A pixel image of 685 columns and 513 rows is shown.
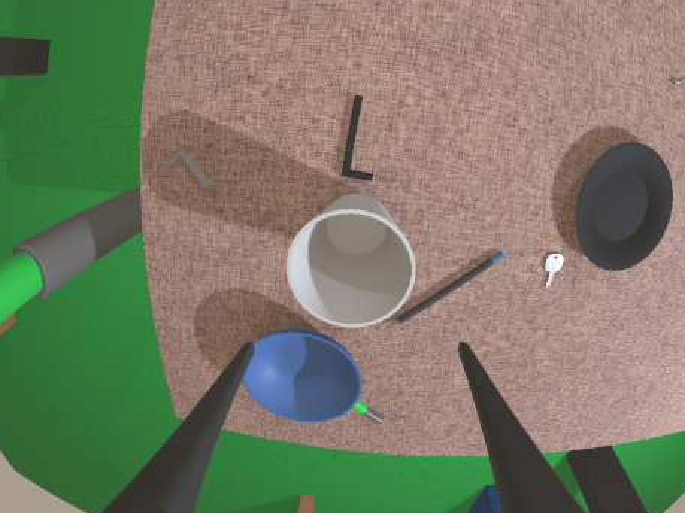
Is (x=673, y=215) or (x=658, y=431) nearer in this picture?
(x=673, y=215)

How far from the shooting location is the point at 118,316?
1.60 meters

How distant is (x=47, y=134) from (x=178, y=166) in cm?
162.7

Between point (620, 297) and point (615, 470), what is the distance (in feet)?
7.37

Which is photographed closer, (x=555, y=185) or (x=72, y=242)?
(x=555, y=185)

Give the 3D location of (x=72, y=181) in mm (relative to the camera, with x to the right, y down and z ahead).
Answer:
(-1269, -346, 1336)

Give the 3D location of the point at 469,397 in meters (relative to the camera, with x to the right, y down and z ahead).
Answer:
(0.164, 0.186, 0.427)

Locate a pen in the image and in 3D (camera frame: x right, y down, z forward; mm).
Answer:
(448, 288), at (109, 33, 360)

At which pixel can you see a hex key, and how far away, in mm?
(351, 142), 313 mm

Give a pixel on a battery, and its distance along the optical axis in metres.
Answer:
[367,412], 0.430 metres

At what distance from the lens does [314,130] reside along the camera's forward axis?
1.041ft

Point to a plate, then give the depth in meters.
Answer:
(624, 206), 0.310 meters

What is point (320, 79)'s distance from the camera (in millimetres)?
299

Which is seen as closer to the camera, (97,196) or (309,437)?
(309,437)

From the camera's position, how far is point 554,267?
346mm

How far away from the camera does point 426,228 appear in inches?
13.59

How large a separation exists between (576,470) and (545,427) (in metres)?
2.00

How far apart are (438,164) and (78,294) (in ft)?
6.52

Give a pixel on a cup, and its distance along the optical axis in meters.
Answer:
(351,263), 0.342 meters

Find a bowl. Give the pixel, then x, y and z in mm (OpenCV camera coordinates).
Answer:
(303, 376), at (-49, 147, 424)

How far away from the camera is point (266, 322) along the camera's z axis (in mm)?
402

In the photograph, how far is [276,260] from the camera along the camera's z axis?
0.37 metres

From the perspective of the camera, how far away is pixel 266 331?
407 millimetres
